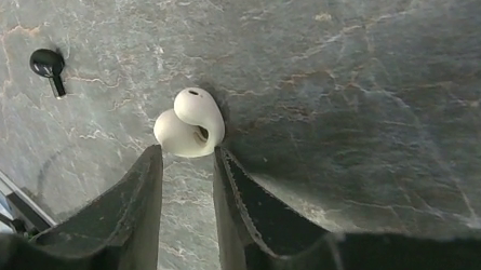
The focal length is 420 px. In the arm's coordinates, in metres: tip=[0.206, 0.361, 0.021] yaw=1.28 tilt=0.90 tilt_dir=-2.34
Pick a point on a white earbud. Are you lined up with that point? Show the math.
White earbud: at (188, 130)
Where the gripper would land if lowered vertically: (194, 152)
Gap right in the picture ≈ -0.003 m
Gap up in the picture ≈ 0.007 m
Picture right, in the arm's axes = (cos(yaw), sin(yaw)) = (cos(1.28), sin(1.28)) = (0.287, 0.958)
Picture up, in the arm's axes = (-sin(yaw), cos(yaw)) = (-0.958, 0.287)
Move = gap right * picture right + gap up * picture up = -0.003 * (0.287, 0.958) + 0.007 * (-0.958, 0.287) = (-0.008, -0.001) m
New position = tip + move = (0.206, 0.361) + (-0.008, -0.001) = (0.198, 0.360) m
Length of the move = sqrt((-0.008)^2 + (-0.001)^2) = 0.008 m
Lined up (within 0.02 m)? 0.008 < 0.02, so yes
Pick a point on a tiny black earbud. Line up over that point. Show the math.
Tiny black earbud: at (47, 63)
Where the gripper would land if lowered vertically: (194, 152)
Gap right in the picture ≈ -0.115 m
Gap up in the picture ≈ -0.002 m
Picture right, in the arm's axes = (cos(yaw), sin(yaw)) = (cos(1.28), sin(1.28)) = (0.287, 0.958)
Picture up, in the arm's axes = (-sin(yaw), cos(yaw)) = (-0.958, 0.287)
Move = gap right * picture right + gap up * picture up = -0.115 * (0.287, 0.958) + (-0.002) * (-0.958, 0.287) = (-0.031, -0.111) m
New position = tip + move = (0.206, 0.361) + (-0.031, -0.111) = (0.175, 0.250) m
Length of the move = sqrt((-0.031)^2 + (-0.111)^2) = 0.115 m
Lined up before the move (within 0.02 m)? 0.115 >= 0.02, so no
